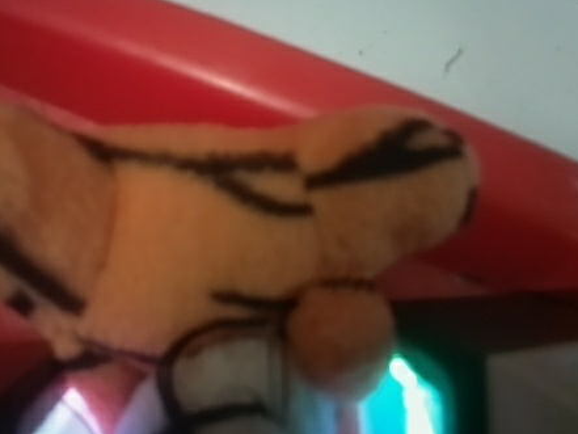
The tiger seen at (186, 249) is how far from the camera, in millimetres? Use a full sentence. From where the picture was taken, the tiger seen at (186, 249) is about 41 mm away.
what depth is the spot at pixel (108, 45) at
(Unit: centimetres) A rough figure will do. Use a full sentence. In this image, the depth of the spot at pixel (108, 45) is roughly 6 cm.
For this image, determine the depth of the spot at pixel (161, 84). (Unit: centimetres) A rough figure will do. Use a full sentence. Looking through the camera, the spot at pixel (161, 84) is about 6 cm away.
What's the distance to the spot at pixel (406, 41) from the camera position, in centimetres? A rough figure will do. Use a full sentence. The z-distance from the camera to the spot at pixel (406, 41) is 8 cm.
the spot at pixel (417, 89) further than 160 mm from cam no
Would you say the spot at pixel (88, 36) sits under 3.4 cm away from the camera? no
